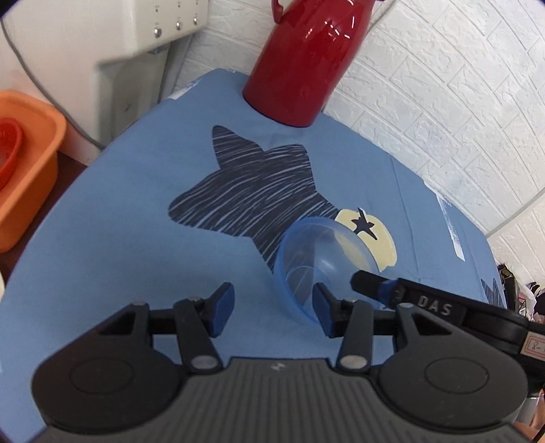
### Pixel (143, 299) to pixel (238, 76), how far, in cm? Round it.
42 centimeters

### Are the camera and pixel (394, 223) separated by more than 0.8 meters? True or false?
False

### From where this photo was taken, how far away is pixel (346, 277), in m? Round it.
0.25 meters

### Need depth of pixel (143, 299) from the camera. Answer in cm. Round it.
16 centimeters

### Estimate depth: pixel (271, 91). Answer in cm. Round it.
35 centimeters

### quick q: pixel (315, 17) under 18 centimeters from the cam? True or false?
False

